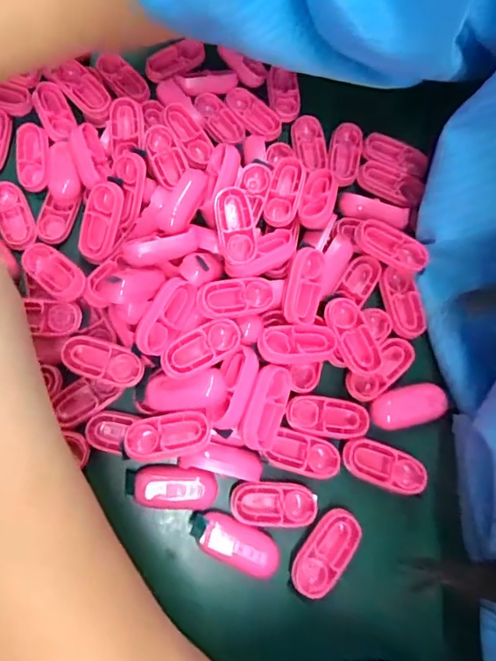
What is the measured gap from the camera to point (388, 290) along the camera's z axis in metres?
0.247

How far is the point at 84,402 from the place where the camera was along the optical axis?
0.218 m

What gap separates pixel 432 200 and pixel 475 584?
14.7 centimetres

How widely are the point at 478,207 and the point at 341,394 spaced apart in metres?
0.102

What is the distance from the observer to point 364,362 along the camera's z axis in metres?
0.233

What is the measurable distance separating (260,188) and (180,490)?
132 millimetres

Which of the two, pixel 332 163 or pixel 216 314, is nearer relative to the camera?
pixel 216 314

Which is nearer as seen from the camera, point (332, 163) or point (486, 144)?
point (486, 144)

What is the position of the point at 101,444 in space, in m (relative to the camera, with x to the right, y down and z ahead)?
(-0.061, 0.044, 0.216)

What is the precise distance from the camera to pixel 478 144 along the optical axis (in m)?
0.213

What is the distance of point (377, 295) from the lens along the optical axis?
25.0 centimetres

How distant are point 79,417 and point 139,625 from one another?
0.278 ft

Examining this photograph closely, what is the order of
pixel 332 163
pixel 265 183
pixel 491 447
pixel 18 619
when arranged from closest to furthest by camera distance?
pixel 18 619
pixel 491 447
pixel 265 183
pixel 332 163

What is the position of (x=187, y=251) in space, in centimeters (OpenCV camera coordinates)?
(-2.7, -3.5, 21.6)

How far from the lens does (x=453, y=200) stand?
0.758 ft

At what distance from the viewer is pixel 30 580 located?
14.7 cm

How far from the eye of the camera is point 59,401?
0.216 m

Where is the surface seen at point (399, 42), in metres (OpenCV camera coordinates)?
(0.060, -0.116, 0.193)

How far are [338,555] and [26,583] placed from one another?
0.124 metres

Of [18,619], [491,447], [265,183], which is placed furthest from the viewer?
[265,183]

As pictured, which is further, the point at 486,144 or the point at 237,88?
the point at 237,88

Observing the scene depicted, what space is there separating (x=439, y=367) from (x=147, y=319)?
0.437 feet

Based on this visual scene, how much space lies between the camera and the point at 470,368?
23.4 cm
